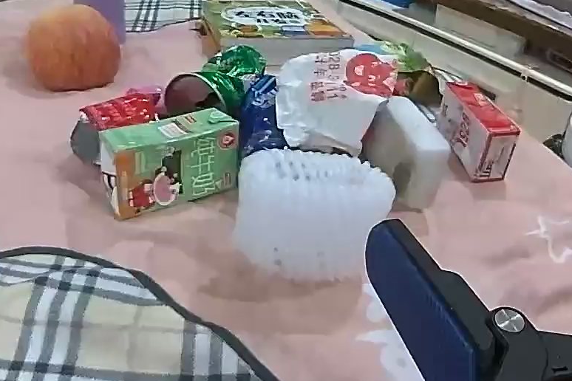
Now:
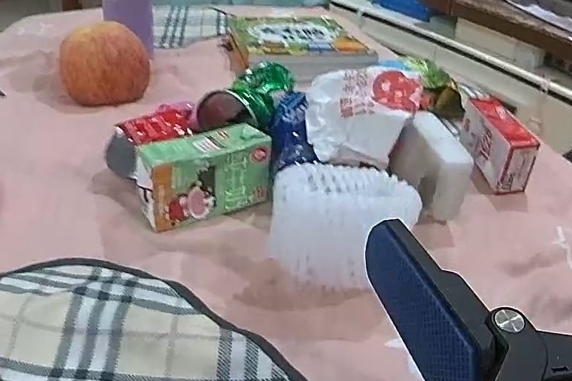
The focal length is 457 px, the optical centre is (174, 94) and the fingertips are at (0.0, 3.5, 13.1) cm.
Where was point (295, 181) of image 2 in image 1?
[262, 167]
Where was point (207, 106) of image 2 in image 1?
[174, 90]
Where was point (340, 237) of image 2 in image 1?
[310, 227]
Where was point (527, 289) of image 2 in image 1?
[506, 280]
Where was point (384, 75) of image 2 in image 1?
[358, 59]
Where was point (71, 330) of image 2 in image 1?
[31, 321]
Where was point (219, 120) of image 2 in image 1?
[187, 104]
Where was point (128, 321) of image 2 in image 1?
[89, 312]
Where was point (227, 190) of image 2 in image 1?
[194, 177]
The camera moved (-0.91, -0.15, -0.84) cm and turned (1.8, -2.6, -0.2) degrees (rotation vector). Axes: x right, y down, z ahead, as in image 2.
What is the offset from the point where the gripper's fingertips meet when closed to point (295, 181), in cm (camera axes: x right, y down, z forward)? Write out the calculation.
In image 1: (262, 167)
Lens distortion: too large to triangulate
Estimated depth ≈ 22.3 cm
Right of the camera ≈ 6.1 cm
Down from the camera ≈ 4.4 cm
Offset = (right, down, depth) − fingertips = (6.1, 4.4, 22.3) − (0.0, 3.5, 13.1) = (6.1, 0.9, 9.2) cm
Between the fingers? no
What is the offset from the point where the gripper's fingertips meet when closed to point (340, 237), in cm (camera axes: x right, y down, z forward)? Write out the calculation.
In image 1: (310, 227)
Lens distortion: too large to triangulate
Estimated depth ≈ 20.7 cm
Right of the camera ≈ 8.2 cm
Down from the camera ≈ 7.1 cm
Offset = (right, down, depth) − fingertips = (8.2, 7.1, 20.7) − (0.0, 3.5, 13.1) = (8.2, 3.6, 7.6) cm
Between the fingers? no
